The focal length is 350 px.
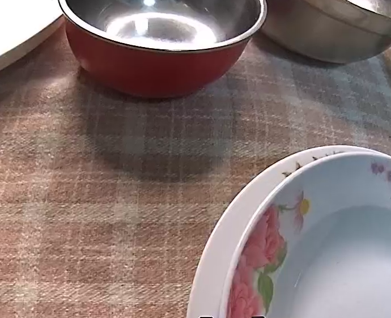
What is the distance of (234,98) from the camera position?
21.4cm

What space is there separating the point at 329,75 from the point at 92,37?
17.8cm

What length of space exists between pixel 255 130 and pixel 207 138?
0.030m

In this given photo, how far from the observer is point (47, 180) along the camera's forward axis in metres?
0.168

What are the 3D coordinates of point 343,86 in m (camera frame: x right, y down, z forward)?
(0.109, -0.059, 0.246)

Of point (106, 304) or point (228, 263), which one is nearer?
point (228, 263)

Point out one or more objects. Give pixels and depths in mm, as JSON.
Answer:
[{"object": "flowered plate", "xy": [364, 291], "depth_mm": 154}]

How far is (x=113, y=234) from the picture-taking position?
0.161 meters

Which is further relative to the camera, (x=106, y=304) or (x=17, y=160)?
(x=17, y=160)

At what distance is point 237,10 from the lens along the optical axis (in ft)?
0.651

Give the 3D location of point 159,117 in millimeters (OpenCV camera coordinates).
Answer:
(-21, -24, 197)

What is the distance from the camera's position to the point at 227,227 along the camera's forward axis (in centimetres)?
13.6

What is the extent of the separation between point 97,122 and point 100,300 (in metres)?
0.095

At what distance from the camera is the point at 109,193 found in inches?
6.73

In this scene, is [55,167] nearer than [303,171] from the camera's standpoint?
No

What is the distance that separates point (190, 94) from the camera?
208mm

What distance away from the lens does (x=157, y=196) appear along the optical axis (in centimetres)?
17.5

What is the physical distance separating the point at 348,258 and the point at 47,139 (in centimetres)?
17.1
